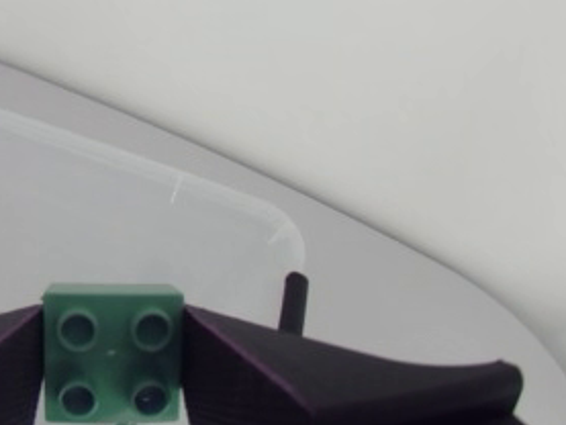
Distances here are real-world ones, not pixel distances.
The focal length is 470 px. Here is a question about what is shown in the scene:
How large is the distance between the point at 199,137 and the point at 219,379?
489 millimetres

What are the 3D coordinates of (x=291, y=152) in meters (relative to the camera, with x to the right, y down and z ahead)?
(0.011, -0.068, 0.535)

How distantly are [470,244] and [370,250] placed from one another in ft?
0.483

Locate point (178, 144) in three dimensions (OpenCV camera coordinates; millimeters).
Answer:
(-118, -79, 521)

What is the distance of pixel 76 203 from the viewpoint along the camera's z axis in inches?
9.47

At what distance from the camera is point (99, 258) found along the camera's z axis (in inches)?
10.48

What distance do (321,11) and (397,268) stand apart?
291mm

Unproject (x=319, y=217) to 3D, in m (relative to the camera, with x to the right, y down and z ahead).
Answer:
(0.043, 0.006, 0.535)

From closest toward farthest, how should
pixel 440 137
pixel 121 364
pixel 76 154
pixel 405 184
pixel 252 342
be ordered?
pixel 252 342 < pixel 121 364 < pixel 76 154 < pixel 440 137 < pixel 405 184

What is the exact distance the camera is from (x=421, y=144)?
496 mm

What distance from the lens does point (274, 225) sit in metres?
0.243

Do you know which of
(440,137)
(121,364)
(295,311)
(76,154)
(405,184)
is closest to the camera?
(121,364)

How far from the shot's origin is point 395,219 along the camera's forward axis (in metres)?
0.567

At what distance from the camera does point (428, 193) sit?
535 mm

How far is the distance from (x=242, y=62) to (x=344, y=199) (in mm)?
201

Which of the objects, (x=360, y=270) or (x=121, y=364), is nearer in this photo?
(x=121, y=364)

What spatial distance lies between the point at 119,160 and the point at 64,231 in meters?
0.065

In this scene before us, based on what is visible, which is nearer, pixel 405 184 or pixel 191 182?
pixel 191 182

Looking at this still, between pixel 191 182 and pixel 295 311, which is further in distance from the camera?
pixel 191 182

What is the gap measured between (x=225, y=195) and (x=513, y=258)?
0.481 meters

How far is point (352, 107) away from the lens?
1.590 ft

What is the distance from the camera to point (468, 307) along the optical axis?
1.793 ft

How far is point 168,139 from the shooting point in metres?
0.521
